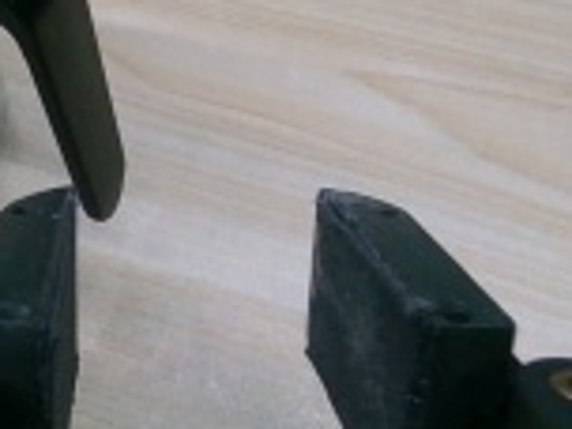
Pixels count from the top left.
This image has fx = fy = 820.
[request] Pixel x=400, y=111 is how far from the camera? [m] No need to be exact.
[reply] 0.20 meters
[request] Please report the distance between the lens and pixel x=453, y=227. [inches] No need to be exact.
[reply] 7 inches
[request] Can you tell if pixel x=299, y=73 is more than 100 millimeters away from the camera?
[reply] Yes
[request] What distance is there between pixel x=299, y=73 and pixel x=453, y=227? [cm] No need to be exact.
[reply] 5 centimeters
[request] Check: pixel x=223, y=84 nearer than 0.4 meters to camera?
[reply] Yes
